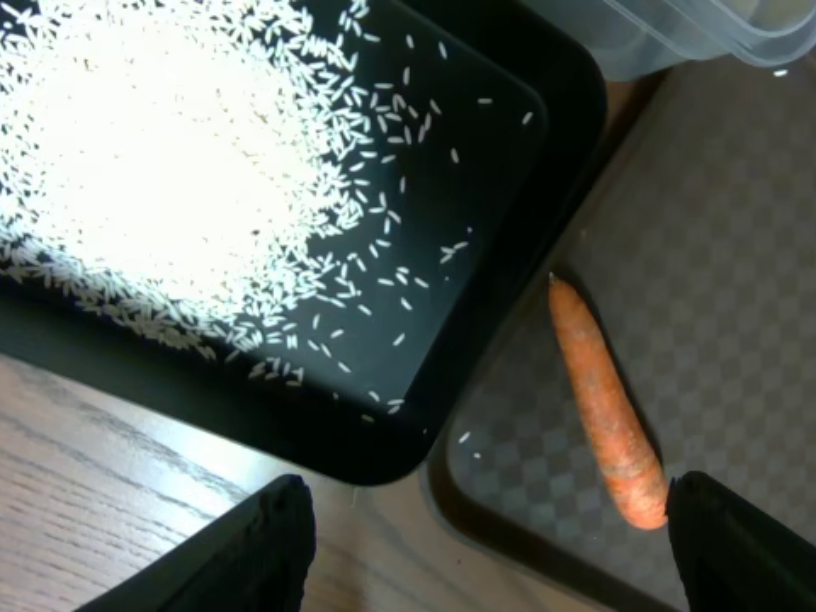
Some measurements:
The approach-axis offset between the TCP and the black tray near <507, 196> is 17 centimetres.
